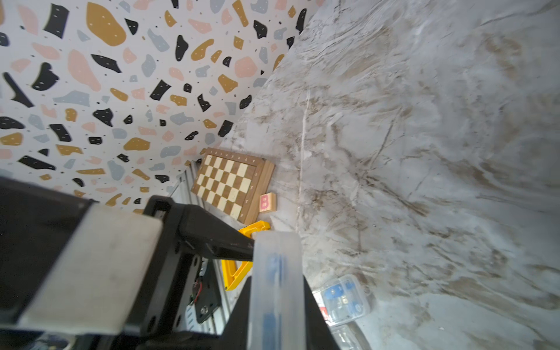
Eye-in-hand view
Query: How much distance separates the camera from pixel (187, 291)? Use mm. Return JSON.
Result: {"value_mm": 134}
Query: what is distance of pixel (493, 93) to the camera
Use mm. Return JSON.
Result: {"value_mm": 213}
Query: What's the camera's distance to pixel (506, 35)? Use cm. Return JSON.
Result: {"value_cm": 22.1}
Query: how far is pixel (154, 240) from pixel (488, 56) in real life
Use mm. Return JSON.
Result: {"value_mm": 361}
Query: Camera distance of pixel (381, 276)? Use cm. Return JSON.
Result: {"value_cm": 22.8}
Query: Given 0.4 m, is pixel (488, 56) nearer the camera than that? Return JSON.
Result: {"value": true}
